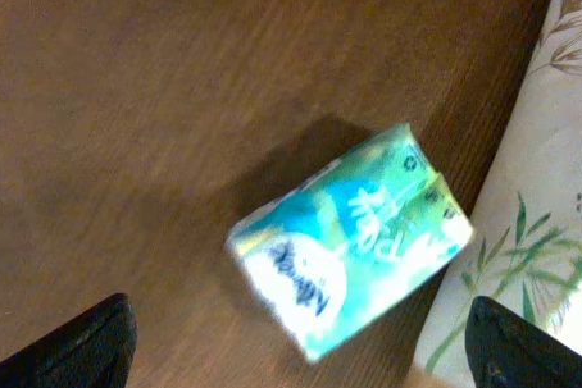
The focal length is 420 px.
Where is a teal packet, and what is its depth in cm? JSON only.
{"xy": [337, 249], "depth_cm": 14.1}
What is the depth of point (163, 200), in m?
0.179
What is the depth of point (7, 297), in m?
0.173
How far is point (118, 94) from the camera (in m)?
0.182
